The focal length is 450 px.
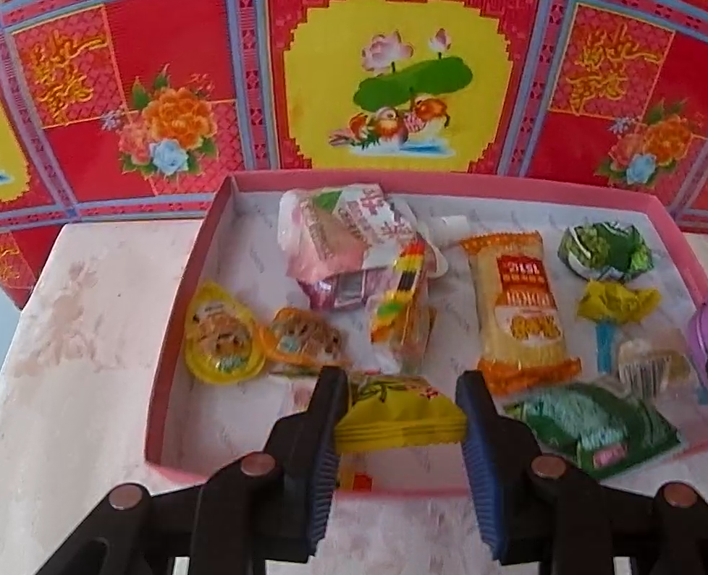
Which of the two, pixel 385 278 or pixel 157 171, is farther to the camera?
pixel 157 171

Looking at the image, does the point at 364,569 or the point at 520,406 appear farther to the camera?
the point at 520,406

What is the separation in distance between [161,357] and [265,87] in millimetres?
137

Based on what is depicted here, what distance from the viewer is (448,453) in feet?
0.546

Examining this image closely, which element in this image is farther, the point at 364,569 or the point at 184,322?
the point at 184,322

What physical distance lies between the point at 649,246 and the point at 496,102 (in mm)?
144

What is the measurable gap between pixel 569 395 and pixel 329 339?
0.331 feet

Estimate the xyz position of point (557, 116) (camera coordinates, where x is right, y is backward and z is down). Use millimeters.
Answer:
(109, -209, -93)

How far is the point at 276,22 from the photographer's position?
177 mm

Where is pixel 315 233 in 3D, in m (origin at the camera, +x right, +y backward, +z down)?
(-0.018, -0.198, -0.024)

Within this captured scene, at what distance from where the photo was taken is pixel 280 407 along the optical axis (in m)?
0.177

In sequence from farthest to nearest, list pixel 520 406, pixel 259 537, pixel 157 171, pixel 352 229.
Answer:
pixel 157 171, pixel 352 229, pixel 520 406, pixel 259 537

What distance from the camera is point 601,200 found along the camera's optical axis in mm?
243

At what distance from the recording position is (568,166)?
0.765 ft

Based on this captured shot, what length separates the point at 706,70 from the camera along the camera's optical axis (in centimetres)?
17.1

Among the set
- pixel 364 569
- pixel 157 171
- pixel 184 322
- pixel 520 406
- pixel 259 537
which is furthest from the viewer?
pixel 157 171

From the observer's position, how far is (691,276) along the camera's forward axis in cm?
20.5

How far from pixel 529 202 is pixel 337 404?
0.674ft

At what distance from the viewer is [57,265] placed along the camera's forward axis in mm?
234

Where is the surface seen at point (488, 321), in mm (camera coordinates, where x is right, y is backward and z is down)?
(59, -189, 15)

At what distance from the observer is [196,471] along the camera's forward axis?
0.520ft

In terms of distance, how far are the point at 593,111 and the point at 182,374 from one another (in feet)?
0.811

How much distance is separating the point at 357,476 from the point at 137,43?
0.731ft
